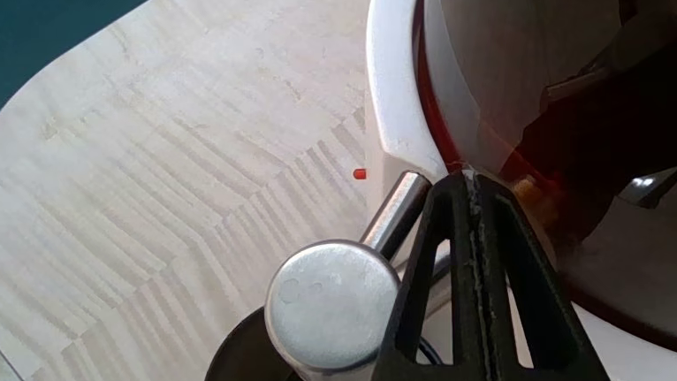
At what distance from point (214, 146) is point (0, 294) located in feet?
0.535

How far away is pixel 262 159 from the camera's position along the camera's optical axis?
416 mm

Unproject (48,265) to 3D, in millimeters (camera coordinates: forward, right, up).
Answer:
(393, -186, -49)

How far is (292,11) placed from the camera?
470 millimetres

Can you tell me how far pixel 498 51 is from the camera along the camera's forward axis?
11.6 centimetres

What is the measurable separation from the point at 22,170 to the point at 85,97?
0.067 meters

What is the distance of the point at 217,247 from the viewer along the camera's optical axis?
0.391 meters

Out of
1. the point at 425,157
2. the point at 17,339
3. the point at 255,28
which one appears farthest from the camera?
the point at 255,28

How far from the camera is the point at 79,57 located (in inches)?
18.10

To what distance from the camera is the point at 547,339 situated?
3.49 inches

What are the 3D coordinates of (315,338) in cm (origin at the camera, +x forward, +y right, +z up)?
(9.6, -0.4, -2.5)

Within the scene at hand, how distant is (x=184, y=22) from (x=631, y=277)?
0.424 m

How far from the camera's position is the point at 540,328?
9.2cm

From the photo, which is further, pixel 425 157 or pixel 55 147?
pixel 55 147

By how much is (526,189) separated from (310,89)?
1.082 ft

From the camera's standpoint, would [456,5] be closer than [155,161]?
Yes

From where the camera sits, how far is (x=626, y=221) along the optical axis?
0.108 metres

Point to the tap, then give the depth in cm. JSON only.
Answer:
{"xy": [332, 318], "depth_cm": 9.7}
